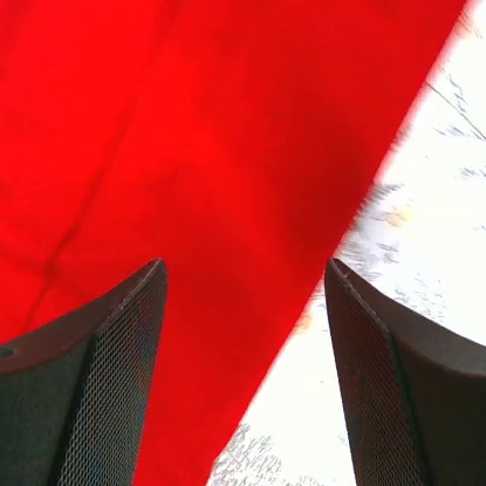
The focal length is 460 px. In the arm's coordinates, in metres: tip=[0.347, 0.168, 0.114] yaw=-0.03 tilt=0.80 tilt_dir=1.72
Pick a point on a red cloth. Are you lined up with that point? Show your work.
Red cloth: at (186, 94)
Going straight down, the gripper lands at: (281, 230)
Error right in the picture ≈ -0.050 m
Error up in the picture ≈ 0.073 m
Picture right, in the arm's axes = (cos(yaw), sin(yaw)) = (cos(-0.03), sin(-0.03)) = (1.000, -0.030)
Picture up, in the arm's axes = (-sin(yaw), cos(yaw)) = (0.030, 1.000)
Move = error right * picture right + error up * picture up = -0.050 * (1.000, -0.030) + 0.073 * (0.030, 1.000) = (-0.048, 0.074) m
Goal = tip + move = (0.347, 0.168) + (-0.048, 0.074) = (0.299, 0.242) m
Distance to move = sqrt((-0.048)^2 + 0.074^2) = 0.088 m
Lined up (within 0.02 m)? 0.088 >= 0.02, so no
